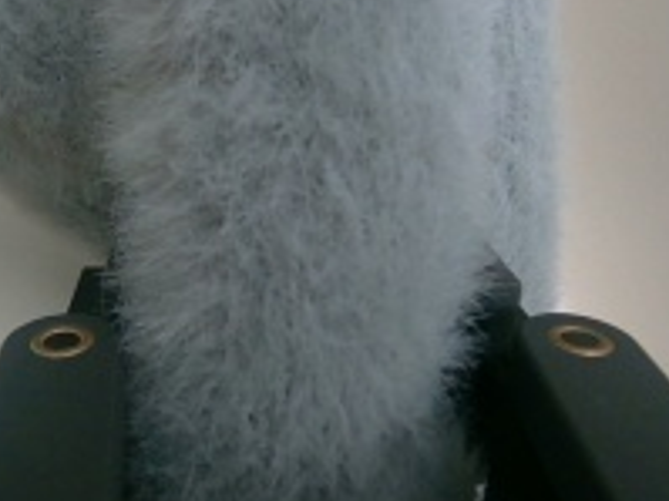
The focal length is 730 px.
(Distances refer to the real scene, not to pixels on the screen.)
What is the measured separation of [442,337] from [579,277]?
0.15m

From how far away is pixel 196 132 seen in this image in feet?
0.23

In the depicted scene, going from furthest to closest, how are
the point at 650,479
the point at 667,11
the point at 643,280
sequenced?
the point at 667,11 > the point at 643,280 > the point at 650,479

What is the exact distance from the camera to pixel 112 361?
7.1 cm

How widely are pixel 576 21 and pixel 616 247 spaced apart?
0.07 m

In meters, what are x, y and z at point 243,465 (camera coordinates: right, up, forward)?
(-0.009, -0.021, 0.072)

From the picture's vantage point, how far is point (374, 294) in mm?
76

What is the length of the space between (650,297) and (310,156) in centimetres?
18.2

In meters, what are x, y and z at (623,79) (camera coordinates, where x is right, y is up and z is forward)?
(0.090, 0.054, 0.245)

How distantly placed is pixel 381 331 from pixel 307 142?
0.02 meters

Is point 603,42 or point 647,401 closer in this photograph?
point 647,401

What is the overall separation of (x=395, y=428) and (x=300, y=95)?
0.115 feet

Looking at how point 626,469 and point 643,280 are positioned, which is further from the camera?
point 643,280

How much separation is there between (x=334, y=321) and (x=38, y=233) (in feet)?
0.34

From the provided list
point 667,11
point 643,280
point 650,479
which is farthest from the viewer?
point 667,11

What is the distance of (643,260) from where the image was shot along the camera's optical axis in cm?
23.0

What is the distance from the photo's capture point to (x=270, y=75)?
0.237 feet

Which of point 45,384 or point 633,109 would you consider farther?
point 633,109

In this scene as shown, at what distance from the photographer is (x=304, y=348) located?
0.240 feet

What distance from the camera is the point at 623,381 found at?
0.07 meters

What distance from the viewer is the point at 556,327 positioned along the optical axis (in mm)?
83

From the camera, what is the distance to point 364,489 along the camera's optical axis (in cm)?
7.5

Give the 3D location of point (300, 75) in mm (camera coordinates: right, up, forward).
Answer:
(-4, 17, 73)
